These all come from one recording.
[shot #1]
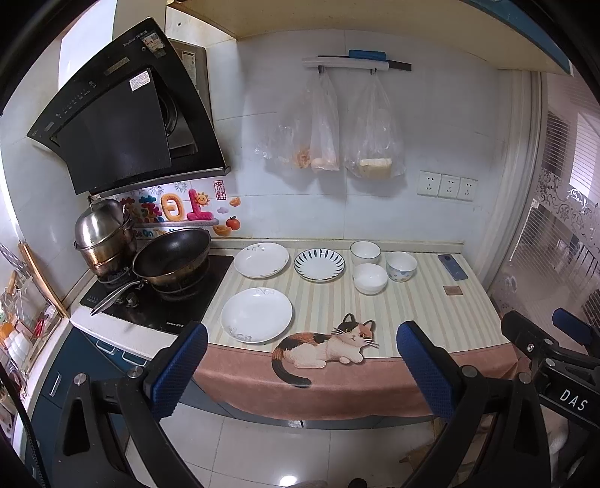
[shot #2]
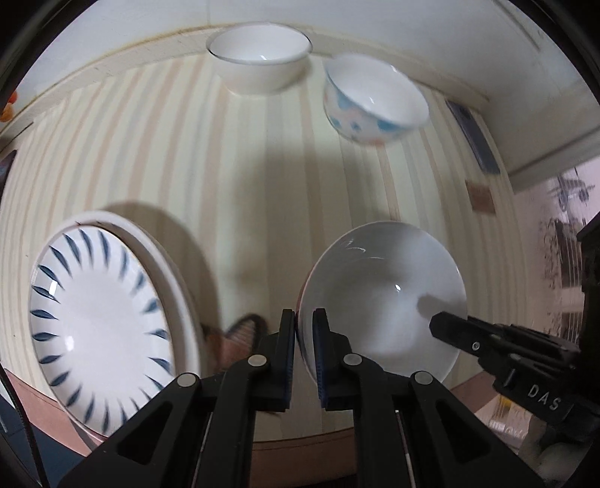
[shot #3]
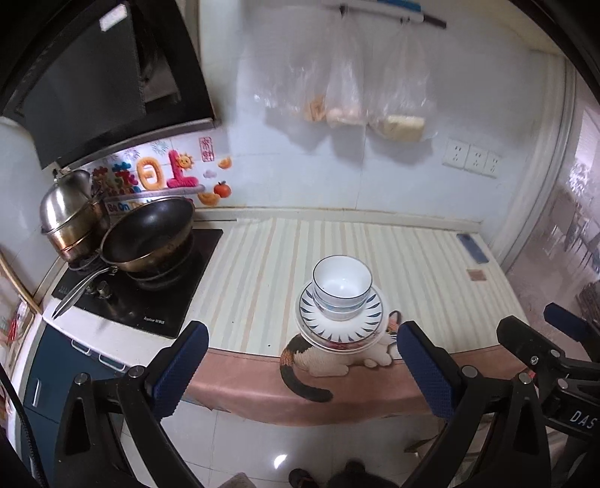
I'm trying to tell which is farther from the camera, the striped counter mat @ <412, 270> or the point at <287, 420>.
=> striped counter mat @ <412, 270>
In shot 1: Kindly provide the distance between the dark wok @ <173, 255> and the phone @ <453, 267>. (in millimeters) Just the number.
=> 1109
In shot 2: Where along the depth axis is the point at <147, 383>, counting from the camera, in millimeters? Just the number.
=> 130
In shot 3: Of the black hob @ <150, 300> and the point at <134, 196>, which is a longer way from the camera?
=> point at <134, 196>
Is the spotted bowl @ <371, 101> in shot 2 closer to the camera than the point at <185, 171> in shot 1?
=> Yes
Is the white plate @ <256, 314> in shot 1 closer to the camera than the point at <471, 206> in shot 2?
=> No
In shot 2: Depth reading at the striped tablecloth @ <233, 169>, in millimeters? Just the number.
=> 201
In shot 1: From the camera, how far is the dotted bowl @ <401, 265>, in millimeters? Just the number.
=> 776
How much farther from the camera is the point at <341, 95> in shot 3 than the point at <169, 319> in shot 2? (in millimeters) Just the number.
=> 279
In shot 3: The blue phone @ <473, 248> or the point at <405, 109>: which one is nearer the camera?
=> point at <405, 109>
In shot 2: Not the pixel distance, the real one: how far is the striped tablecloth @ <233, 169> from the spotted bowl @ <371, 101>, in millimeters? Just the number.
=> 193
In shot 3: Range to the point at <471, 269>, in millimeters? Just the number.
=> 605
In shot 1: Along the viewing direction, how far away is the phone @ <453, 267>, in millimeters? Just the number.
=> 784
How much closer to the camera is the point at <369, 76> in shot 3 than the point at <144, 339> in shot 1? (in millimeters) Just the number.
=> 140
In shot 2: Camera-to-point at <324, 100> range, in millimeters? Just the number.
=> 221
